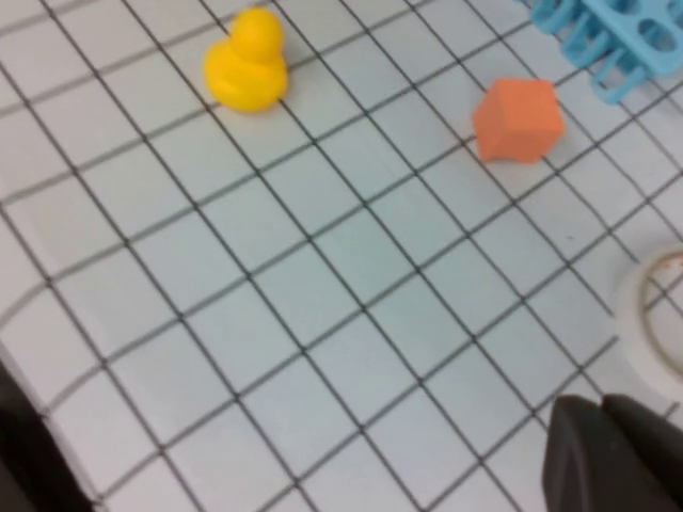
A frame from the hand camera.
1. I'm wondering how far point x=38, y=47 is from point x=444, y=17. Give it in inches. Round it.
roughly 10 in
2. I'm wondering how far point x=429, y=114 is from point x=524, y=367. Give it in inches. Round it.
roughly 6 in
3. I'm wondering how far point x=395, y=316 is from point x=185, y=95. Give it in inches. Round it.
roughly 7 in
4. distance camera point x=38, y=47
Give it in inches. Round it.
roughly 14 in
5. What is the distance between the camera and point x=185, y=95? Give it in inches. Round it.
roughly 14 in
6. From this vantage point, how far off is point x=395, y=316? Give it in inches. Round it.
roughly 13 in
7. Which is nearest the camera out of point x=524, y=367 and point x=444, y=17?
point x=524, y=367
